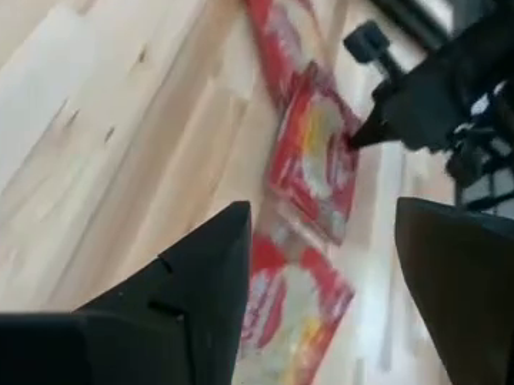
[request] Distance from the jaw tips to the bags at pixel (310, 151) along the approach axis? (in cm) Return JSON.
[reply] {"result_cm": 33.9}
